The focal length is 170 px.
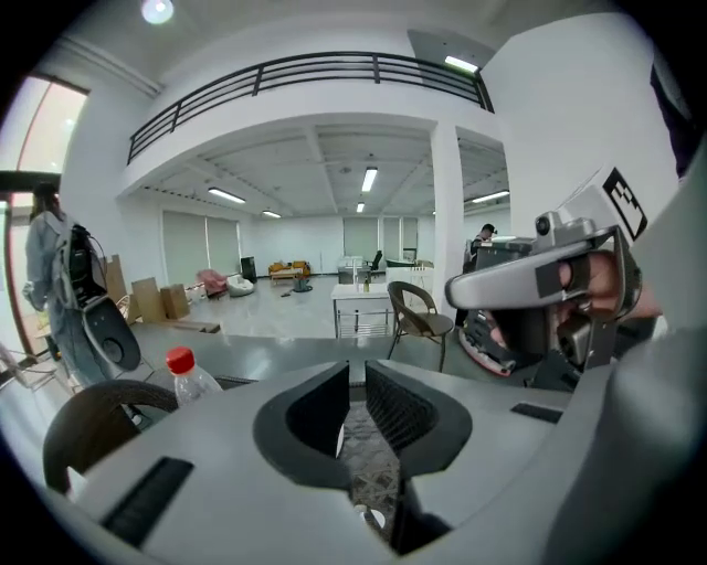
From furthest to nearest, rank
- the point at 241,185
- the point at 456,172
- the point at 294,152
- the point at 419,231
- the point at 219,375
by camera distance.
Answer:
the point at 419,231
the point at 241,185
the point at 294,152
the point at 456,172
the point at 219,375

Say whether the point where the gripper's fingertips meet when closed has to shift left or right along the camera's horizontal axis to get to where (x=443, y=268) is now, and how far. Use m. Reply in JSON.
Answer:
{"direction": "right", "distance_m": 0.940}

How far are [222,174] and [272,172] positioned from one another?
0.95 meters

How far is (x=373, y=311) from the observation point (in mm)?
1740

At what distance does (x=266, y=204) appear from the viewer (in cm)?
475.3

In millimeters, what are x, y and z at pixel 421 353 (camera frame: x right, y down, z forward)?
(633, 669, 1449)

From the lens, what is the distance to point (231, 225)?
5188mm

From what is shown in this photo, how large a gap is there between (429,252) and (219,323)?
693.2 centimetres

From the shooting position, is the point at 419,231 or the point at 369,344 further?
the point at 419,231

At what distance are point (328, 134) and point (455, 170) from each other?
67.31 inches

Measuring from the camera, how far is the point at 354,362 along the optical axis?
4.572 feet

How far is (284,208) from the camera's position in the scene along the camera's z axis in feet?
17.38

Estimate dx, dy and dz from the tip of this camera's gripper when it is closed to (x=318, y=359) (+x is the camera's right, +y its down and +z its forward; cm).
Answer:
(-33.0, 64.6, 132.8)

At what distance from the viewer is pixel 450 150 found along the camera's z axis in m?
1.31

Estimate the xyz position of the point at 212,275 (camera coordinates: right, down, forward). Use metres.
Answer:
(-4.159, -0.221, 4.089)

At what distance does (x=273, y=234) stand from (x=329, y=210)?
7.136ft

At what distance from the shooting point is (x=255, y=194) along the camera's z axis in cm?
373.9

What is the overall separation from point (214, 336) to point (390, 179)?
14.582ft

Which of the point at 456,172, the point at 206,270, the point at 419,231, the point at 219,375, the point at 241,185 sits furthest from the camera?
the point at 419,231

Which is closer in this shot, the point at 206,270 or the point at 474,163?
the point at 474,163

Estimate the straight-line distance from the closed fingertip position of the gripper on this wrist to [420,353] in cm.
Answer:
159.7

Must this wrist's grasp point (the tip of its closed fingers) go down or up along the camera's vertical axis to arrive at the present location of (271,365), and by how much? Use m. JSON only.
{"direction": "down", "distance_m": 0.683}

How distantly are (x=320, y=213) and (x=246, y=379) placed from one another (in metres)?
5.41

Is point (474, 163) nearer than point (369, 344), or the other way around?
point (369, 344)

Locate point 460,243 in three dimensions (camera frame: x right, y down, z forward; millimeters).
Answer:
(1102, -412, 1556)

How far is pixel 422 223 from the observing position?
241.99 inches

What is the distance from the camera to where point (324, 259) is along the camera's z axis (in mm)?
5877
